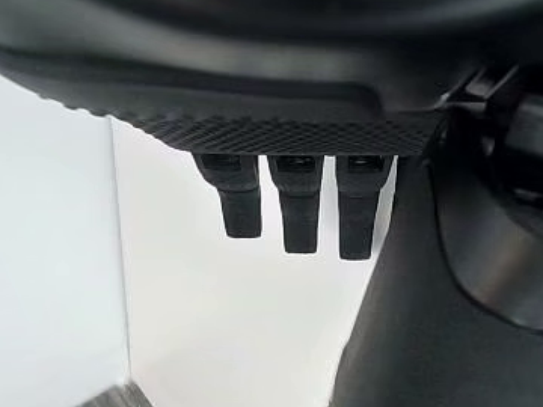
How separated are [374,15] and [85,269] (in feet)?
1.42

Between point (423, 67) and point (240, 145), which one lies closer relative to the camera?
point (423, 67)

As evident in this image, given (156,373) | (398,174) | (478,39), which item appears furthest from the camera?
(156,373)

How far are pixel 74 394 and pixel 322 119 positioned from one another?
58.2cm

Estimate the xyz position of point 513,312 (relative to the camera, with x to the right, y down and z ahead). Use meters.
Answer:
(0.029, 0.013, 0.050)

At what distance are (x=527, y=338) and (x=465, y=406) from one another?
15mm

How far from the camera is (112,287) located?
0.47 meters

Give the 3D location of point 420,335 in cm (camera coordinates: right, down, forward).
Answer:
(2.0, 1.8, 5.9)

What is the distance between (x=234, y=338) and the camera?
34.7cm

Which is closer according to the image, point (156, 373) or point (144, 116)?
point (144, 116)

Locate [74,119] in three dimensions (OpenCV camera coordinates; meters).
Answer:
(-0.132, -0.057, 0.342)

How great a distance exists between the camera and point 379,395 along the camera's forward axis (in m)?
0.07

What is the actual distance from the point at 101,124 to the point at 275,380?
224 mm

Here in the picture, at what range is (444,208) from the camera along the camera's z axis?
5.4 cm

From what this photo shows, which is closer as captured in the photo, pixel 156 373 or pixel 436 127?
pixel 436 127

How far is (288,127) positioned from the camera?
0.08 metres

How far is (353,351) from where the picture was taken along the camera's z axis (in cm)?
7.3

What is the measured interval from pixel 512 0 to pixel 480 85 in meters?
0.01

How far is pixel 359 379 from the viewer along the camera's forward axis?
0.229 ft

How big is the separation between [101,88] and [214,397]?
1.356 ft

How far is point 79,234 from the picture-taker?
0.41 meters

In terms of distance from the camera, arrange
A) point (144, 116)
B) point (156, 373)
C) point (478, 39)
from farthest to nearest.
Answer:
point (156, 373)
point (144, 116)
point (478, 39)

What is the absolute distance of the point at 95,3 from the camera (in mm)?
55
